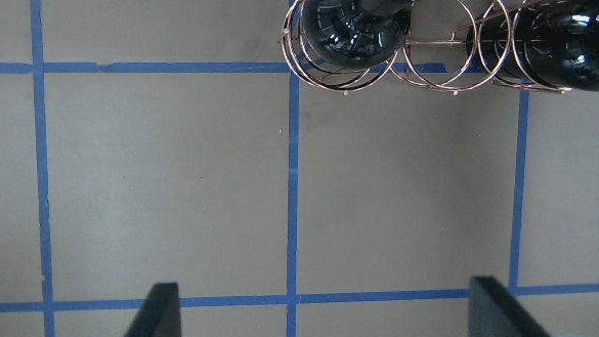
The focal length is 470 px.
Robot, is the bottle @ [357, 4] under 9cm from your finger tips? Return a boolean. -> False
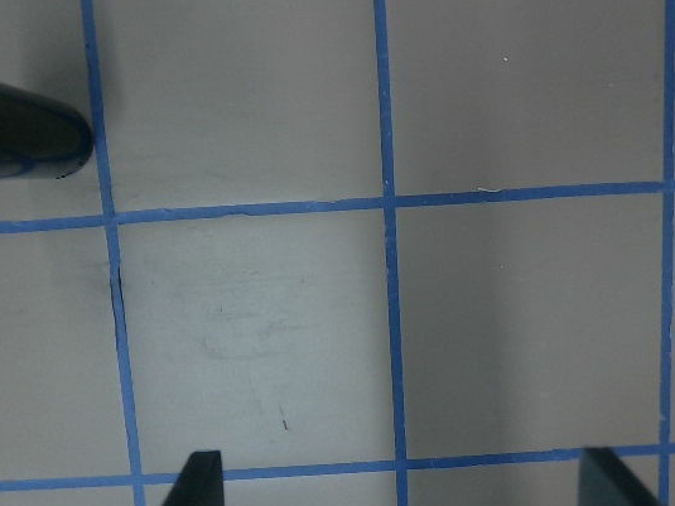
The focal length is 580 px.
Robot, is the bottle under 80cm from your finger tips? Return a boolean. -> True
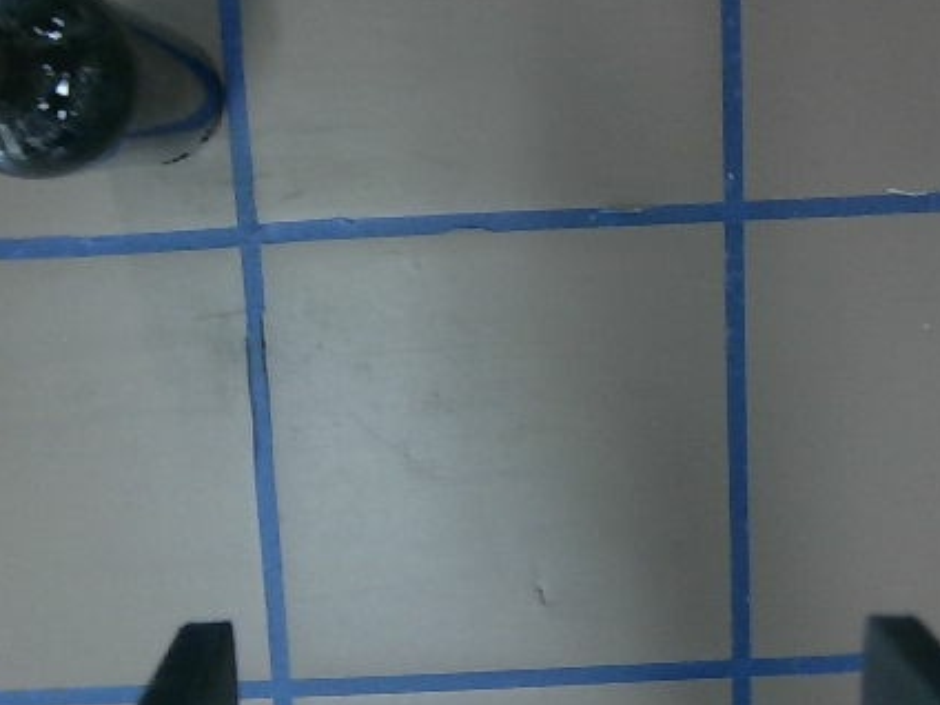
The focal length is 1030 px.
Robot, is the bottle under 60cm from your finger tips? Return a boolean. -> True
